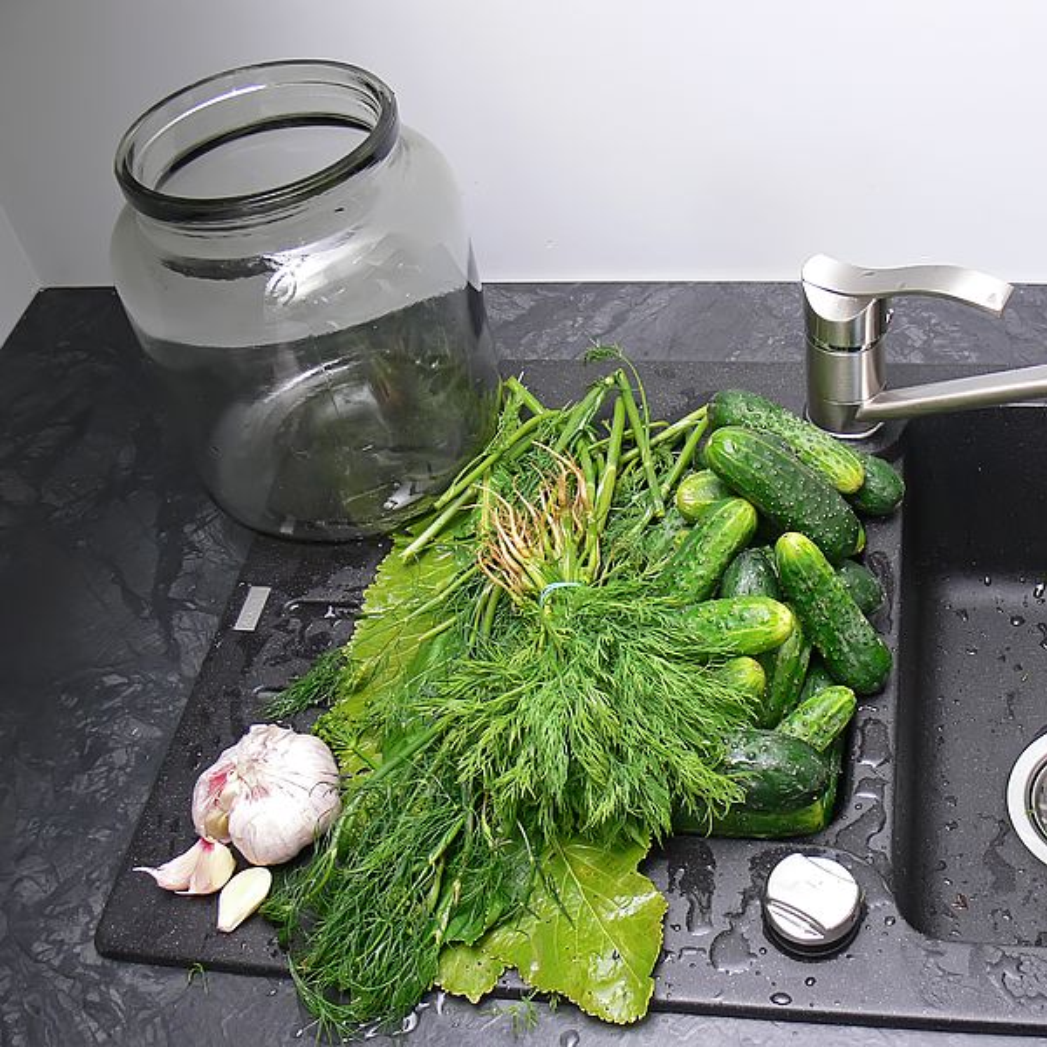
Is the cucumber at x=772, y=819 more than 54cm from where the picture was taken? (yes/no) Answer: yes
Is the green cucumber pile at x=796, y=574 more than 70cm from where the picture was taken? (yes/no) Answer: yes
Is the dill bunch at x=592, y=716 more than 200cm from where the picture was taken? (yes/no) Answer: no
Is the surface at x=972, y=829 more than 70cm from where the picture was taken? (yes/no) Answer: yes
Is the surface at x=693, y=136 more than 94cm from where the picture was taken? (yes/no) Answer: yes
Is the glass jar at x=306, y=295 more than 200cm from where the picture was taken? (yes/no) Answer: no
